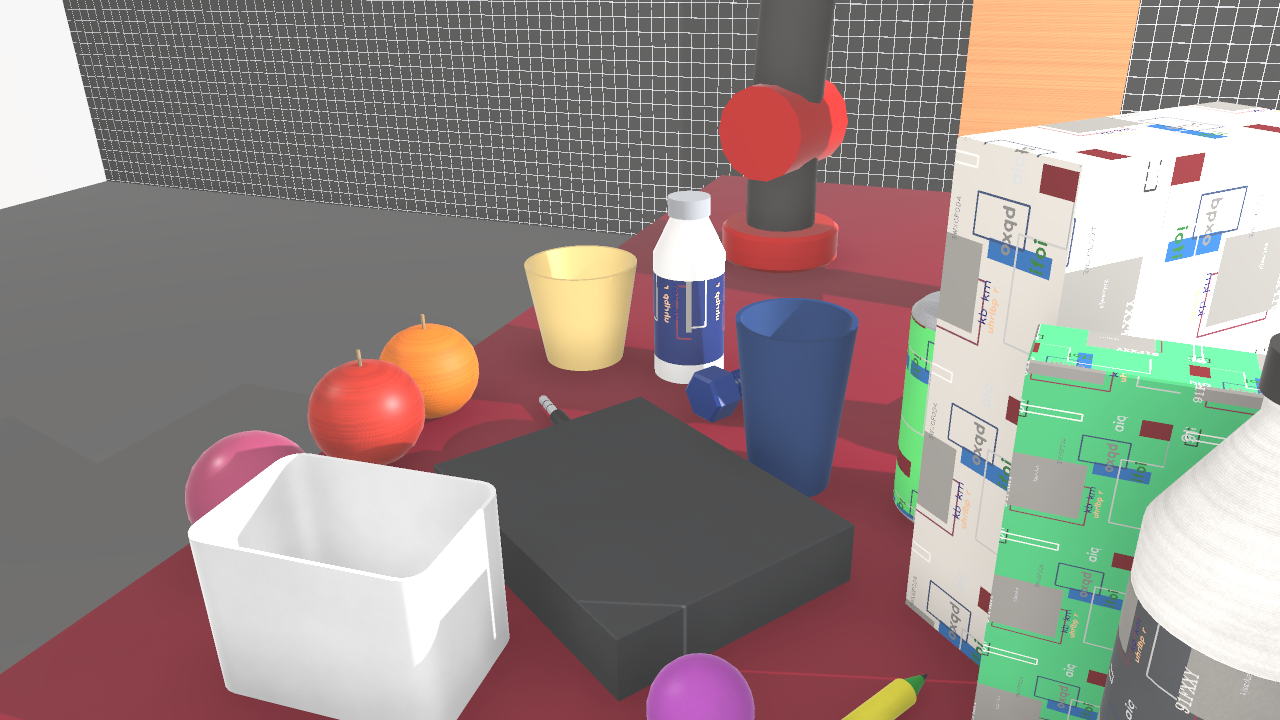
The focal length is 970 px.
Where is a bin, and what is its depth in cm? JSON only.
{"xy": [351, 615], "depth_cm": 38.4}
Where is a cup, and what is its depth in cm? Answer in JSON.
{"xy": [582, 306], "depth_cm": 70.3}
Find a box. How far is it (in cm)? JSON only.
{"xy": [651, 539], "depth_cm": 46.9}
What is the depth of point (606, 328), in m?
0.72
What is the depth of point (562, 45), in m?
3.85
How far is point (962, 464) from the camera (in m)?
0.42
